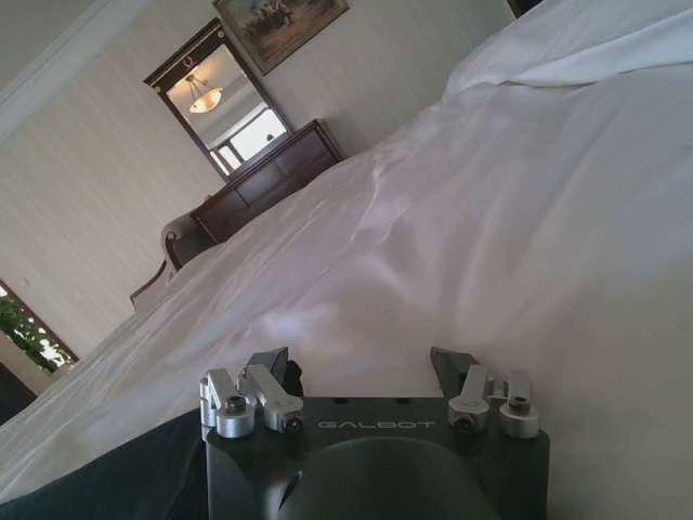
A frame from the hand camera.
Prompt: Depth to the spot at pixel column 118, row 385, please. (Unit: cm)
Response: Around 49.7 cm.

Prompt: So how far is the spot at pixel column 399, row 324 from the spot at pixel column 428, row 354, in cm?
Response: About 3.6 cm apart.

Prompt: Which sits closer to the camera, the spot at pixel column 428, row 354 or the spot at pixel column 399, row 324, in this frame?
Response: The spot at pixel column 428, row 354 sits closer.

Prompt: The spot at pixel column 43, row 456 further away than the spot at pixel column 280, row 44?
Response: Nope.

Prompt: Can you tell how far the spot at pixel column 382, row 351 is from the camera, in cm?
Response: Somewhere near 21.5 cm.

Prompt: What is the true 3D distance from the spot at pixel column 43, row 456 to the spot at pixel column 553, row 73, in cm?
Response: Around 61.4 cm, point to point.

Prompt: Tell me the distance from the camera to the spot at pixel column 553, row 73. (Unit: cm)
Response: The camera is 43.4 cm from the spot at pixel column 553, row 73.

